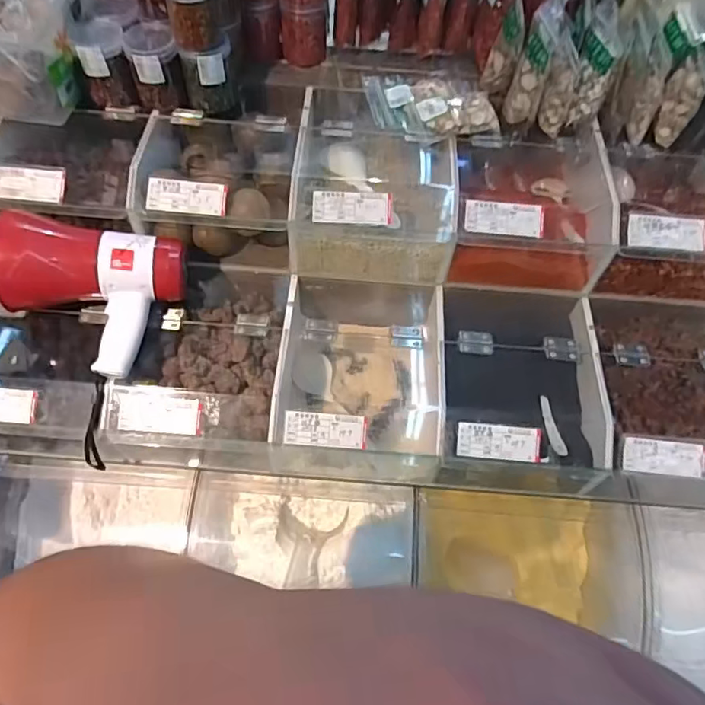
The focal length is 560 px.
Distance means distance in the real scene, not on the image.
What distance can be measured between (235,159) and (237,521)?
52.2 cm

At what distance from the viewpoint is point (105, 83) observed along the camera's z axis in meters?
0.704

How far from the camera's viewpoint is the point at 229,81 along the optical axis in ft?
2.346

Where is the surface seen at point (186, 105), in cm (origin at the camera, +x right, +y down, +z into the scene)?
(-21.9, -32.7, 73.7)

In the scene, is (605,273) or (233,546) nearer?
(605,273)

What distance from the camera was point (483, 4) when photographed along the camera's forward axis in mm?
761

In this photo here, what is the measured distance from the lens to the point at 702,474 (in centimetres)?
64.2

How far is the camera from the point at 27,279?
0.644 metres

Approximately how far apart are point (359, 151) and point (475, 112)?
16.1 cm

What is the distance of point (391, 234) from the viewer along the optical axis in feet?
2.327

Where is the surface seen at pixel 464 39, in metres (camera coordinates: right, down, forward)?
(0.158, -0.442, 0.791)

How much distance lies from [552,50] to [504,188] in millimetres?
222

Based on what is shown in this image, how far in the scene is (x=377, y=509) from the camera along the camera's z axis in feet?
2.740

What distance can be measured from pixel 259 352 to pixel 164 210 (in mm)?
210

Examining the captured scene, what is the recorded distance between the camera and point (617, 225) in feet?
2.266

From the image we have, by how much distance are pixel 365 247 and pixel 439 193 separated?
0.455ft

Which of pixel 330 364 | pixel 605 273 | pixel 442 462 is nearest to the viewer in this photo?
pixel 442 462

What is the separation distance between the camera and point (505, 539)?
1.004m

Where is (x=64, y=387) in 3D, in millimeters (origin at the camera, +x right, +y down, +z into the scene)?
(-346, 42, 663)

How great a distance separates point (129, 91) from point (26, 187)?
182 mm

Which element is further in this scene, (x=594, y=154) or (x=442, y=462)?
(x=594, y=154)

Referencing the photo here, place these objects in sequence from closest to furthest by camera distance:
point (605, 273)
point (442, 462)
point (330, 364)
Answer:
1. point (442, 462)
2. point (605, 273)
3. point (330, 364)

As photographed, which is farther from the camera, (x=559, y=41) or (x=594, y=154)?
(x=594, y=154)
